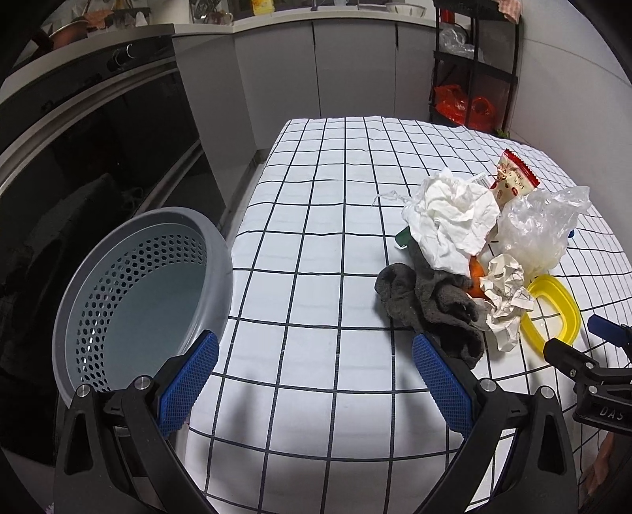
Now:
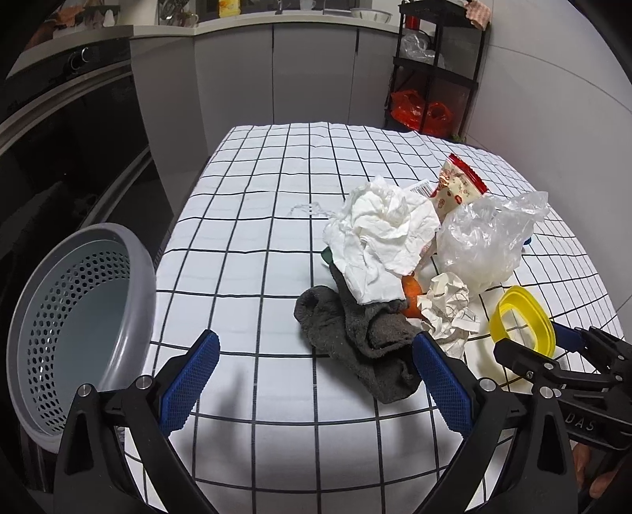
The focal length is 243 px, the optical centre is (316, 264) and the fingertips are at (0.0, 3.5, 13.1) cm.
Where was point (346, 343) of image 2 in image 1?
[418, 315]
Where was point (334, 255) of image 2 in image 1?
[412, 229]
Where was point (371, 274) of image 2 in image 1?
[443, 249]
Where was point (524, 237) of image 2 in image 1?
[569, 227]
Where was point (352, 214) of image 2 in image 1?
[426, 199]
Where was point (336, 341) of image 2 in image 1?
[410, 311]
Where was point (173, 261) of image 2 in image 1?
[249, 242]
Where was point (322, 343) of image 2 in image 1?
[397, 312]
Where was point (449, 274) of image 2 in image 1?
[506, 256]
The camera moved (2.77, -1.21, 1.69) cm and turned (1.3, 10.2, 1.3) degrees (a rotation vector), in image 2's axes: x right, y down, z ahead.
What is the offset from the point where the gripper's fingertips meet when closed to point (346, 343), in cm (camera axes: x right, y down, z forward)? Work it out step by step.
Match in image 1: (418, 315)
Lens distortion: too large to triangulate
Depth by eye ≈ 13.1 cm
Right of the camera ≈ 1.7 cm
Down from the camera ≈ 4.4 cm
From the fingertips = (right, down, depth) − fingertips = (1.7, 4.4, 13.1) − (0.0, 3.5, 13.1) = (1.7, 0.9, 0.0) cm
Is that point where the fingertips would close? yes
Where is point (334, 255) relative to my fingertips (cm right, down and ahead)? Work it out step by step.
Match in image 1: (412, 229)
Lens distortion: too large to triangulate
Depth by eye ≈ 13.6 cm
Right of the camera = (x − centre x) × depth / focal length = (334 − 316) × 13.6 / 243 = 1.0 cm
Down from the camera = (y − centre y) × depth / focal length = (255 − 264) × 13.6 / 243 = -0.5 cm
From the fingertips = (right, down, depth) − fingertips = (1.0, -0.5, 13.6) − (0.0, 3.5, 13.1) = (1.0, -4.0, 0.5) cm
Is that point where the fingertips would close? no
